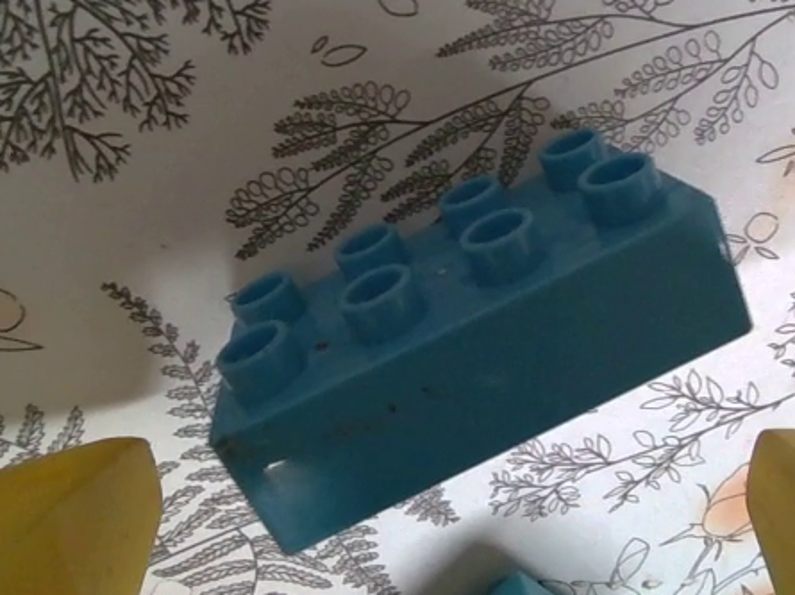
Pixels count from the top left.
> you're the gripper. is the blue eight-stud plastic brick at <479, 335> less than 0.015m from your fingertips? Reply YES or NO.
NO.
